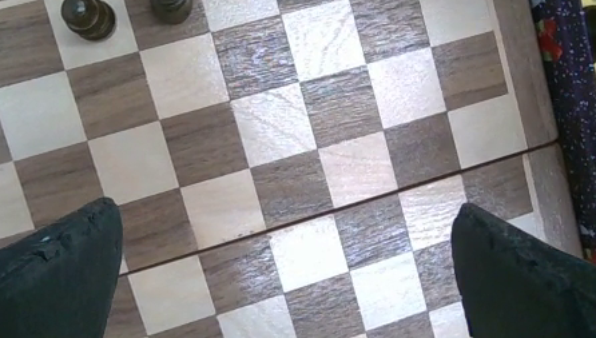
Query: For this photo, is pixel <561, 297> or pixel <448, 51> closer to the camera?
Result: pixel <561, 297>
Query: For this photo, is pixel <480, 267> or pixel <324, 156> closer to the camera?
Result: pixel <480, 267>
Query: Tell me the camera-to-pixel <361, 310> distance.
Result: 26.4 cm
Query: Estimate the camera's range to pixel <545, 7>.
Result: 25.3 cm
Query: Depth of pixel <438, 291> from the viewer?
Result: 26.9 cm
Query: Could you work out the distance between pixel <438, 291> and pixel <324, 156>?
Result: 8.3 cm
